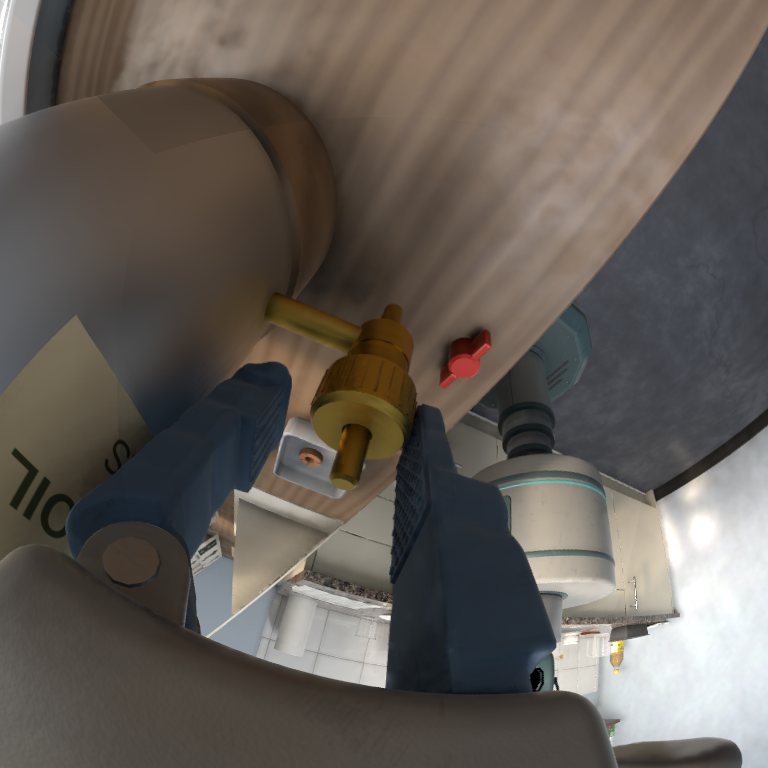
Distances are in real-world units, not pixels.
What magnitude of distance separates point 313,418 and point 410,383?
1.50 inches

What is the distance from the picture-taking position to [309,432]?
32.8cm

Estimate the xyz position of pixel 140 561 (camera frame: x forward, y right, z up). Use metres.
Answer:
(0.038, -0.038, -0.028)

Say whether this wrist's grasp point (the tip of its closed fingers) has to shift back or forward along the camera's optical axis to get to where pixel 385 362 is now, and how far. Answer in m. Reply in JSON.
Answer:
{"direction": "back", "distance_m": 0.020}

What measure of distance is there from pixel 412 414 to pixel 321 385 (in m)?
0.035

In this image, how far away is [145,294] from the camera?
0.068 meters

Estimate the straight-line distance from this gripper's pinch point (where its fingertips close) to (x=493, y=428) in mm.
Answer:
1476

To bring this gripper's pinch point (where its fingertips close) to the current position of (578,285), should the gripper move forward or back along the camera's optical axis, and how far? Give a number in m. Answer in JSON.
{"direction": "forward", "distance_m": 0.045}

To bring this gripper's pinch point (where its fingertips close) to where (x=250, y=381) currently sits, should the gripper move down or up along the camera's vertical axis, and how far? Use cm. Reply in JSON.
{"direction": "up", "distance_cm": 2.3}

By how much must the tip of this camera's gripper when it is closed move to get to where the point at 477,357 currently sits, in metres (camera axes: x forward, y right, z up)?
(0.076, 0.053, 0.039)

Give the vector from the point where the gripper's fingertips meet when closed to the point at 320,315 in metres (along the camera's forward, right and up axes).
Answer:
(0.002, -0.037, 0.052)

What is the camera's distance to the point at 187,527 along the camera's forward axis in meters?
0.062

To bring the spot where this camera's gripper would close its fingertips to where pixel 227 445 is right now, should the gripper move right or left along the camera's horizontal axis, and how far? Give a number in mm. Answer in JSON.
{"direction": "left", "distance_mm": 51}

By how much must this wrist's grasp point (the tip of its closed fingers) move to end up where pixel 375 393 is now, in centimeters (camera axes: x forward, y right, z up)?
(-3.1, -1.2, 1.9)

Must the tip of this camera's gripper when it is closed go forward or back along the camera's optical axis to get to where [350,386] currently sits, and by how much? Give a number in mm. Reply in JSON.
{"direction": "back", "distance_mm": 30}

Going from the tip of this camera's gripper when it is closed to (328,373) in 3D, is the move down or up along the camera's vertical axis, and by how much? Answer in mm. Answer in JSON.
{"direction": "up", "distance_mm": 26}

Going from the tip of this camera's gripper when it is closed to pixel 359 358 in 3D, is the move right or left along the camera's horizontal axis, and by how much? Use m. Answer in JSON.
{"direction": "left", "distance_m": 0.018}

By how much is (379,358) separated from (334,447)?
40 mm

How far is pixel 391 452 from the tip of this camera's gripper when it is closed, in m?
0.018

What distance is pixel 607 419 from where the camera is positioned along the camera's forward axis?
4.553ft
